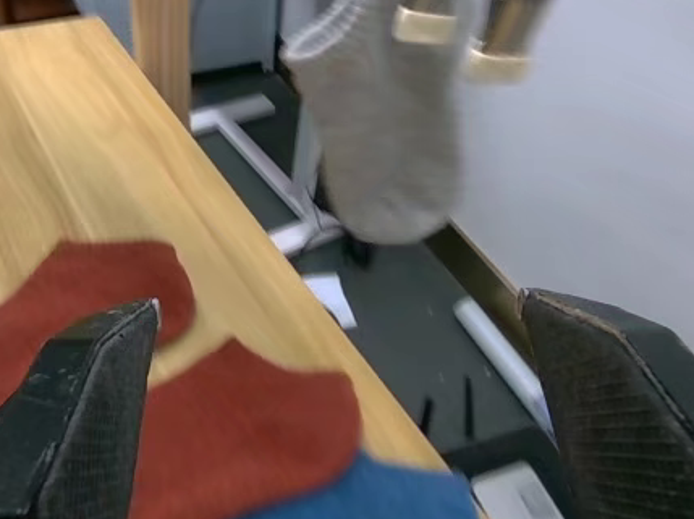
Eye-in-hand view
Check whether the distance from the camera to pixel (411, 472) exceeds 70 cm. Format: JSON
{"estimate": false}
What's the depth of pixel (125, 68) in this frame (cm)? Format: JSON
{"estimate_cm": 50.2}
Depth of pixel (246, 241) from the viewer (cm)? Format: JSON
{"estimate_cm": 38.6}
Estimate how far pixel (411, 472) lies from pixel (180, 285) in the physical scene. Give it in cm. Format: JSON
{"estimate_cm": 15.1}
